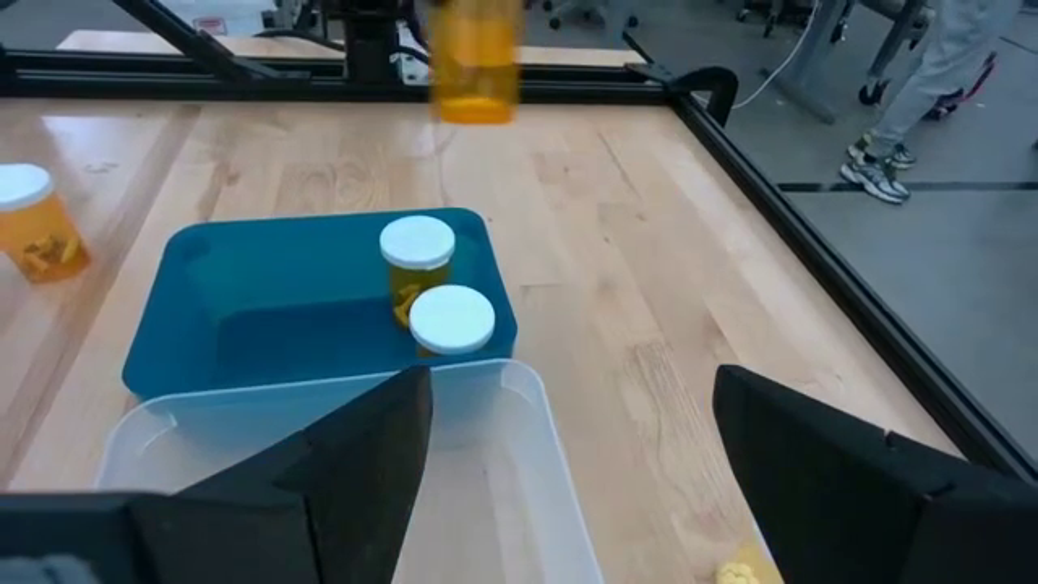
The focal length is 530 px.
Before I pick it up, is the white cap at (451, 310) wider than 3 centimetres? Reply YES or NO. YES.
What's the as-the-crow-flies distance from the white cap at (451, 310) to the bottle at (477, 25)? Approx. 13.7 centimetres.
Work out whether the bottle at (477, 25) or the white cap at (451, 310) is the more distant one. The white cap.
